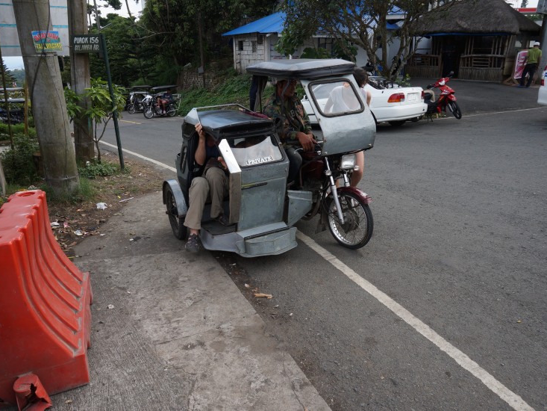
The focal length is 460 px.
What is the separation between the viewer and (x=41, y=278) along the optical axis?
10.7 ft

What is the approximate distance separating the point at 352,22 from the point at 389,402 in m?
15.1

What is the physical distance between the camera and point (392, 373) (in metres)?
3.12

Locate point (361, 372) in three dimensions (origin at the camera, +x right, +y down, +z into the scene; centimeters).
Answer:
(61, 115, 314)

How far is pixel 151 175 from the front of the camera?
8682mm

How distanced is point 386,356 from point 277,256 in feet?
6.39

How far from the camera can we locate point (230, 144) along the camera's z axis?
4.62m

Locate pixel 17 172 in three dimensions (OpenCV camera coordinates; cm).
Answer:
(-424, -54, 755)

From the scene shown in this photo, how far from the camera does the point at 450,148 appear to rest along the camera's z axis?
31.8 ft

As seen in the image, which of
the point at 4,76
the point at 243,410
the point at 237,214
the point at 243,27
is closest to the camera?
the point at 243,410

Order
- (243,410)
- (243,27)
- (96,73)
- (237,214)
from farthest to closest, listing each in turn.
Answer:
(96,73), (243,27), (237,214), (243,410)

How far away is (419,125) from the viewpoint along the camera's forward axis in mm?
13253

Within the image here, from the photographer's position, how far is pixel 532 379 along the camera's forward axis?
9.83 feet

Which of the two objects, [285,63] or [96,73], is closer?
[285,63]

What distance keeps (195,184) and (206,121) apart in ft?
2.22

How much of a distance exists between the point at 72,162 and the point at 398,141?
7374 mm

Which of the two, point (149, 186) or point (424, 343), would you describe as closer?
point (424, 343)

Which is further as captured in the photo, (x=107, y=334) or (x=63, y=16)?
(x=63, y=16)

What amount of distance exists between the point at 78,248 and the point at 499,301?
4482 mm

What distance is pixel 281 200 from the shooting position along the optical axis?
4836 mm

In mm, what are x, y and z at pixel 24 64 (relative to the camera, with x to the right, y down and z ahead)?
(-3326, -1882, 6097)

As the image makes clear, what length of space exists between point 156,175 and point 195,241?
422 cm

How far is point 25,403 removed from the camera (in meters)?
2.83
